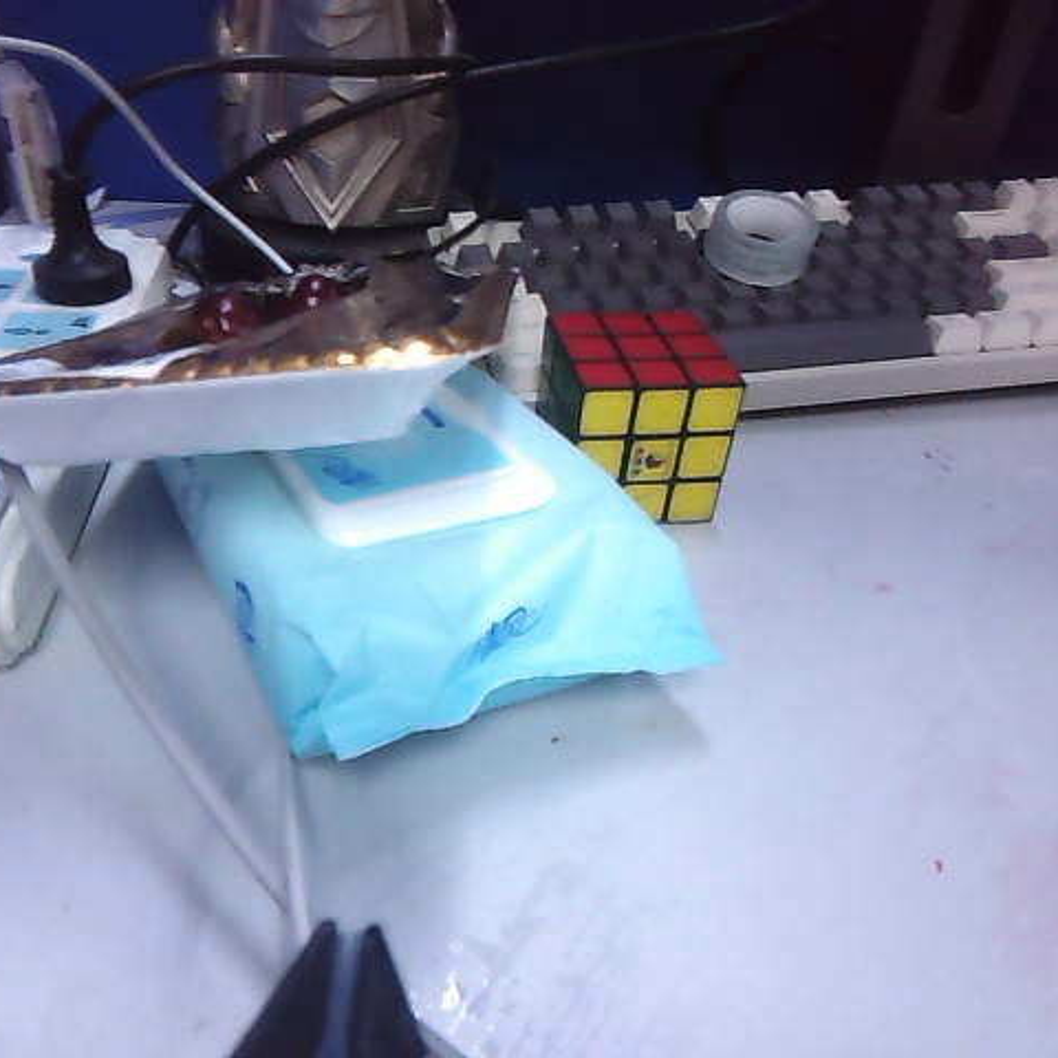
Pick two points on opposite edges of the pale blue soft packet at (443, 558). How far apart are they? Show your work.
Actual span ~ 11.3 cm
Edge pixels: (236, 621), (633, 502)
Apparent span = sqrt((633 - 236)**2 + (621 - 502)**2) = 414 px
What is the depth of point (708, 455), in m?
0.339
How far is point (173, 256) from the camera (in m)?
0.508
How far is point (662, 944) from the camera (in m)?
0.226
